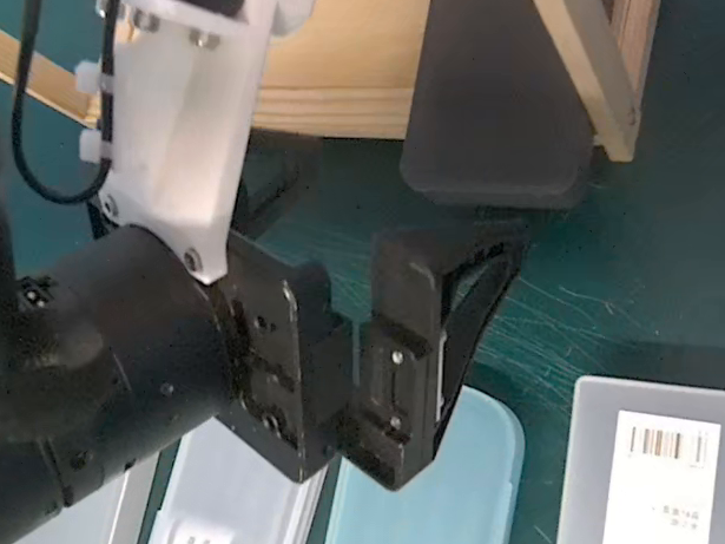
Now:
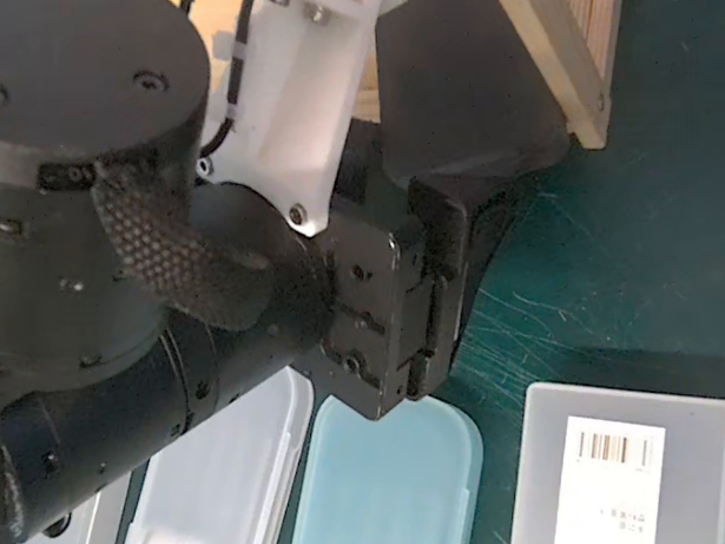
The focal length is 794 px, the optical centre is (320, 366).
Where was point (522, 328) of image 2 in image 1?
[566, 321]
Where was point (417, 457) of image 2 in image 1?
[459, 449]
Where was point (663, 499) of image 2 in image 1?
[717, 496]
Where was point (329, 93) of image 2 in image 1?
moved
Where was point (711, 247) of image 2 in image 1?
out of view
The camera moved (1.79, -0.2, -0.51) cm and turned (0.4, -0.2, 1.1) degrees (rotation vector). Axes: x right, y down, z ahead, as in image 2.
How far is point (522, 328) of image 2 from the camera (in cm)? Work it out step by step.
Same point in image 1: (566, 321)
Lens distortion: small
Corrected for the turn = (566, 321) rotated by (-0.4, 0.2, -1.1) degrees = (568, 322)
Parallax in x = 568 − 522 = 46 px
Pixels from centre = 568 − 320 = 248 px
Depth = (focal length × move right − pixels from centre × move ahead) / parallax = (794 × 1.79 − 248 × (-0.51)) / 46 = (1421.26 − (-126.48)) / 46 = 1547.74 / 46 = 33.6 cm
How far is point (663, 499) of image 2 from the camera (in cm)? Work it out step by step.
Same point in image 1: (717, 496)
Lens distortion: small, but non-square pixels can throw off triangulation
Depth ≈ 27.0 cm
